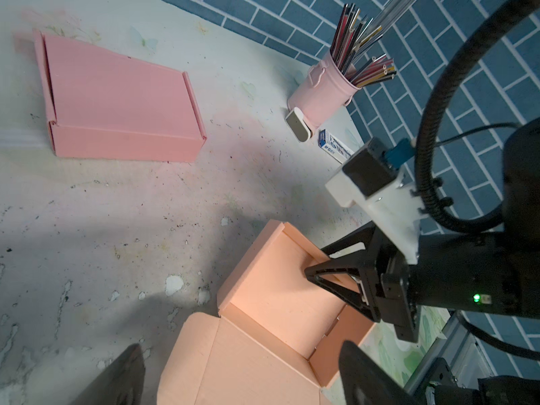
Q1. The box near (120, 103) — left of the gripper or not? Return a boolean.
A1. true

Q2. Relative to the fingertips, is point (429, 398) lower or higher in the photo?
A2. lower

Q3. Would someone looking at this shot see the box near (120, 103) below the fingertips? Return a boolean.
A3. false

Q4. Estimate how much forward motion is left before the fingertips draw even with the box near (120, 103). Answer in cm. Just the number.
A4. 20.3

